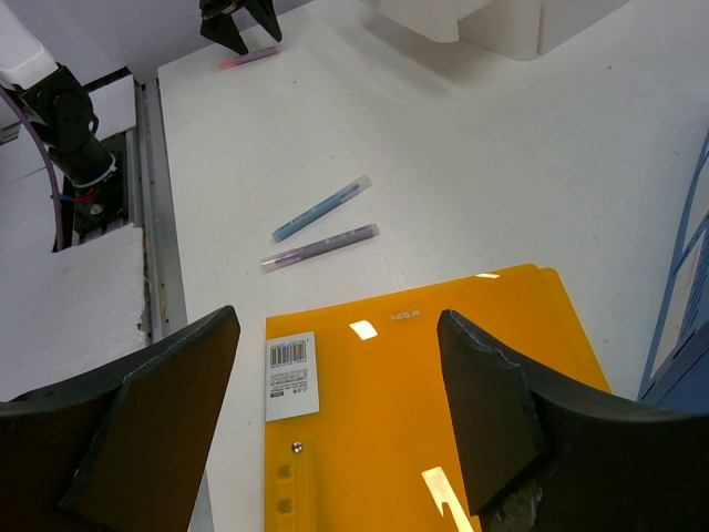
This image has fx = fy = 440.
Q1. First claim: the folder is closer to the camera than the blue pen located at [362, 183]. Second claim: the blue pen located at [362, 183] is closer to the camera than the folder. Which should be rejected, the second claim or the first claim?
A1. The second claim.

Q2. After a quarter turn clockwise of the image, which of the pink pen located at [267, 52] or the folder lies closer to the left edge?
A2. The folder.

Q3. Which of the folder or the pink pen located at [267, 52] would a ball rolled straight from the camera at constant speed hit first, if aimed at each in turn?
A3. The folder.

